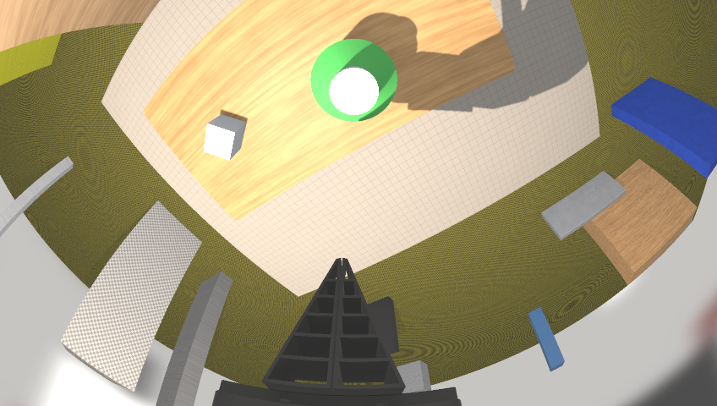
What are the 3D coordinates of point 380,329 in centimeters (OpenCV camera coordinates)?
(15.7, 88.6, 165.4)

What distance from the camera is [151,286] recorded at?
3.397 ft

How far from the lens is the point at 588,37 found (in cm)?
77.6

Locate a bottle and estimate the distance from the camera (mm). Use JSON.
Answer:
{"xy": [353, 81], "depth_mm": 142}

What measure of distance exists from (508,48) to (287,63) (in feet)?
0.963

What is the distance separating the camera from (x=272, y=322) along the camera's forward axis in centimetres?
209.1

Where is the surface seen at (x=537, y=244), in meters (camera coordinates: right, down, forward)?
(1.349, 0.309, 1.603)

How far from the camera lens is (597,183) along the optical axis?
1.227 meters

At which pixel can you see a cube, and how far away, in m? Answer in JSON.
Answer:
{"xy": [224, 136], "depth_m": 0.289}

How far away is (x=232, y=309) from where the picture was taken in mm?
1986

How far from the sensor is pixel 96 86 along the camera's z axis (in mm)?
846

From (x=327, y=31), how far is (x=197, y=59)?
18.1 centimetres

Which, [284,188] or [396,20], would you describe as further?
[284,188]

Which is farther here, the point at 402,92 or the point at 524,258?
the point at 524,258

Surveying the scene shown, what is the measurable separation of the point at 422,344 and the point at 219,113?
2.812 metres

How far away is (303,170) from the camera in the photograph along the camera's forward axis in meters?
0.366

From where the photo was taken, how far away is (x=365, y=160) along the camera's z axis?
0.362m

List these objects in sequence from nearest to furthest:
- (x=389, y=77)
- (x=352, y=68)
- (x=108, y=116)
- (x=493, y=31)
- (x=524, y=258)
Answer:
(x=352, y=68)
(x=389, y=77)
(x=493, y=31)
(x=108, y=116)
(x=524, y=258)

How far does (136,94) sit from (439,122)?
472 millimetres
